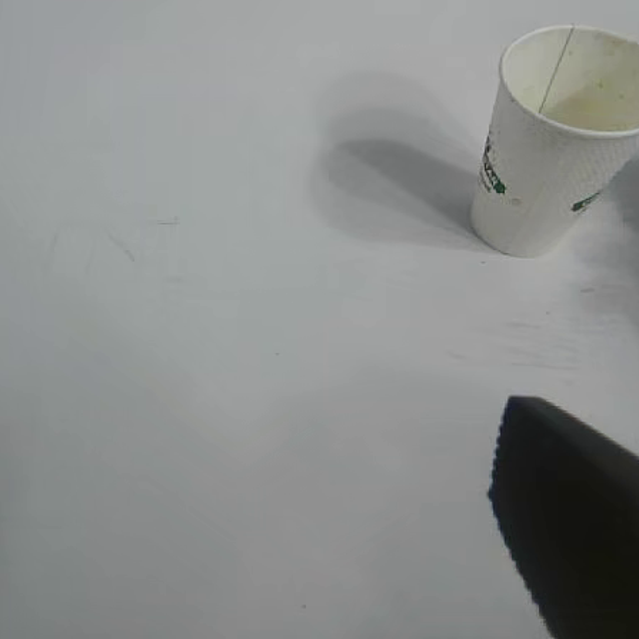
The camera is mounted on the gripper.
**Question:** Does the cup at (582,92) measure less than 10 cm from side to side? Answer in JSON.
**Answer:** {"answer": true}

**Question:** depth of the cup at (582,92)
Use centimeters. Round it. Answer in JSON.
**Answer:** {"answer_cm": 43}

